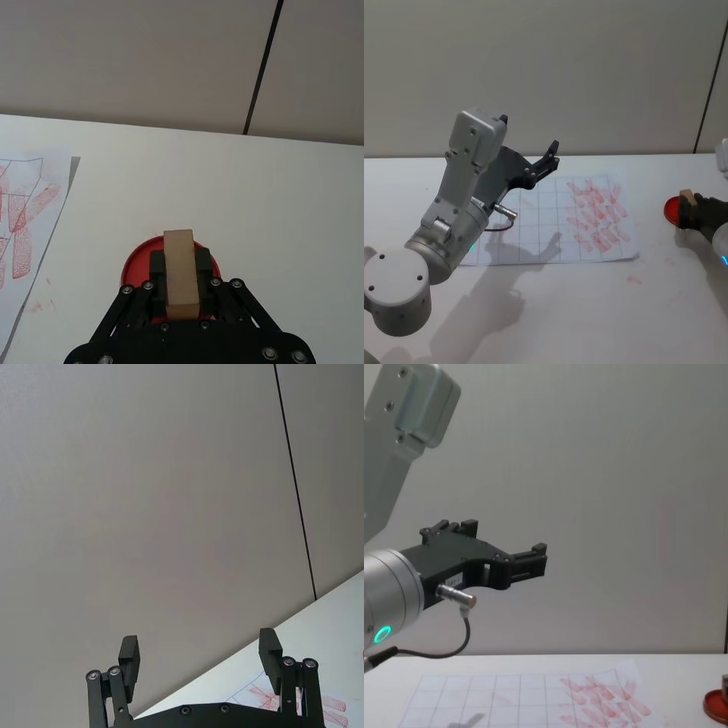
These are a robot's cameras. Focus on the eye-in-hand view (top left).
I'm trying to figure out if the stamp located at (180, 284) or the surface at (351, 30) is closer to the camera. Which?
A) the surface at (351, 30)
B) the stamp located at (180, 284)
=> B
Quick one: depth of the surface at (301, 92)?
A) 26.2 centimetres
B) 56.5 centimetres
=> A
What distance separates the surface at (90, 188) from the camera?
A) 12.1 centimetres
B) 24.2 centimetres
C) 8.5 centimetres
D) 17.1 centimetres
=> B
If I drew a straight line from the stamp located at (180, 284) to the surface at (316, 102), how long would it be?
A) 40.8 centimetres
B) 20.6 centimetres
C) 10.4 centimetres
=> B
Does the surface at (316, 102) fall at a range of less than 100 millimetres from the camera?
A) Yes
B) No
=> B
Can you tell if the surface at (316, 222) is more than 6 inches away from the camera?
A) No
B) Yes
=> B
